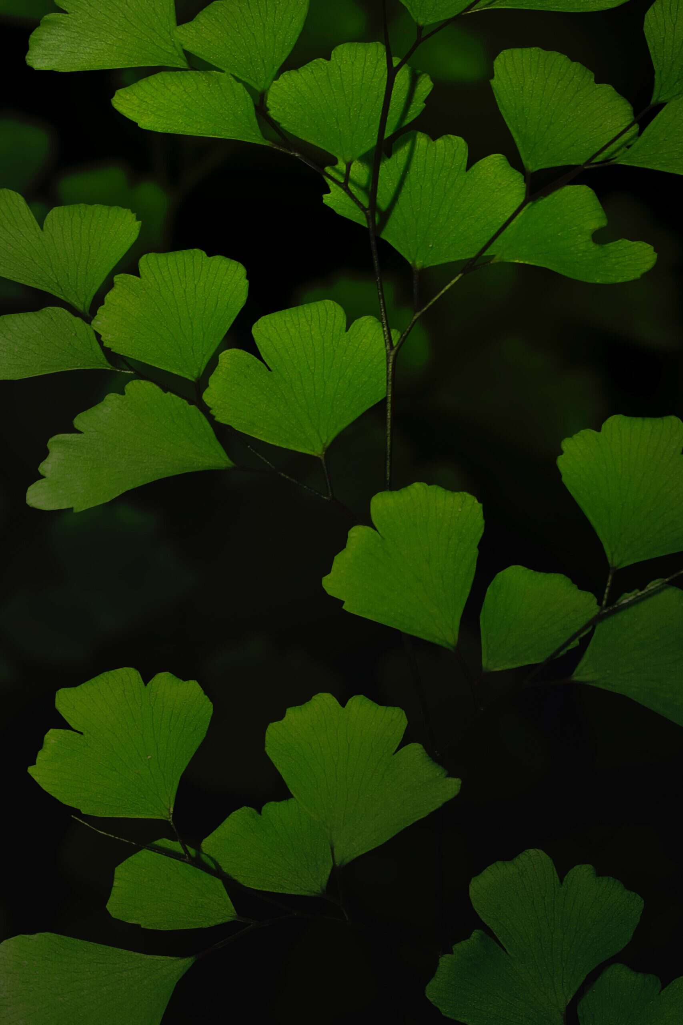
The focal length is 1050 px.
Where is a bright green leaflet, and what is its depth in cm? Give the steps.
Position in the image: (125, 449)
Edge pixels: (29, 488), (205, 418)
Apparent size = √((205 - 29)² + (488 - 418)²) = 189 px
Physical size ≈ 1.8 cm
Depth = focal length · physical size / apparent size = 1050 · 1.8 / 189 = 10.0 cm
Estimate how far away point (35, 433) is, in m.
0.11
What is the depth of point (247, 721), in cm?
11.2
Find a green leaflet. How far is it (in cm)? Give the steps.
Position in the image: (355, 772)
Edge pixels: (279, 720), (423, 817)
Apparent size = √((423 - 279)² + (817 - 720)²) = 174 px
Physical size ≈ 1.5 cm
Depth = focal length · physical size / apparent size = 1050 · 1.5 / 174 = 9.1 cm
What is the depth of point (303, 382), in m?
0.10
